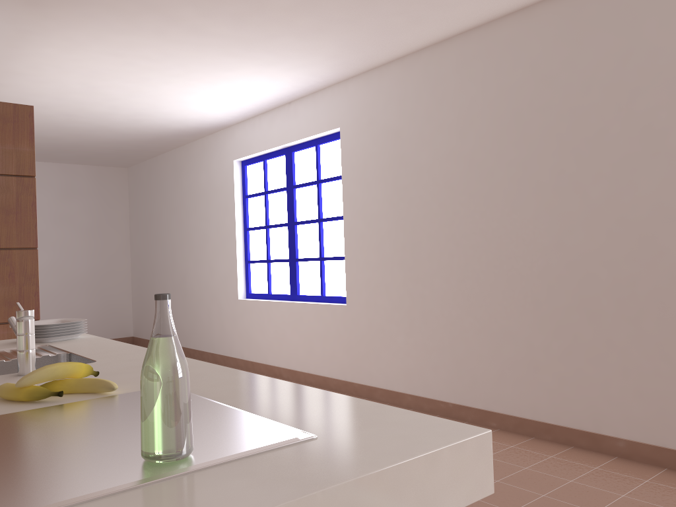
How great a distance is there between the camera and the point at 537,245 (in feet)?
11.1

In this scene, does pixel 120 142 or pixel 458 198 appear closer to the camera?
pixel 458 198

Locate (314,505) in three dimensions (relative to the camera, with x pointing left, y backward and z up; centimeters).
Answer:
(3, -69, -30)

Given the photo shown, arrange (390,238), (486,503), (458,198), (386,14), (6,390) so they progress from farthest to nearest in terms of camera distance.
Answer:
(390,238) → (458,198) → (386,14) → (486,503) → (6,390)

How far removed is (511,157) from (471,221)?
480 millimetres

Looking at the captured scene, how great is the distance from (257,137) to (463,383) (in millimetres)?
3145

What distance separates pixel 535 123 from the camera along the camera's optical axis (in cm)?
337

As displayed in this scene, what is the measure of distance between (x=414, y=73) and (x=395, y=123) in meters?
0.37

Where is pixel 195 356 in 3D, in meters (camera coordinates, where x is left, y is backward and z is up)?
(1.65, -6.77, -1.19)

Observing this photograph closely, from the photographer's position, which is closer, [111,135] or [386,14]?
[386,14]

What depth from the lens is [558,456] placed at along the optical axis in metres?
3.07

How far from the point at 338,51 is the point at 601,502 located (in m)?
3.07

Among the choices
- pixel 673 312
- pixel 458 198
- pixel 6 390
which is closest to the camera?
pixel 6 390

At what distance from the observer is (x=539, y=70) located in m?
3.34

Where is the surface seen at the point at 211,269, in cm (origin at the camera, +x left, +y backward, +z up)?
(139, -645, -18)

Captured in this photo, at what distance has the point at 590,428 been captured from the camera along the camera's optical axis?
3.15 metres

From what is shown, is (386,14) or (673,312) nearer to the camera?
(673,312)

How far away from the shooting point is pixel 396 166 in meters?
4.23

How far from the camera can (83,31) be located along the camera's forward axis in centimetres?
350

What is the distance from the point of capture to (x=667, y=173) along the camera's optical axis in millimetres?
2831

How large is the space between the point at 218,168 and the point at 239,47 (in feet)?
8.32

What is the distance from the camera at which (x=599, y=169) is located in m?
3.09

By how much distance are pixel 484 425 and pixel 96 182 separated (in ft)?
21.1
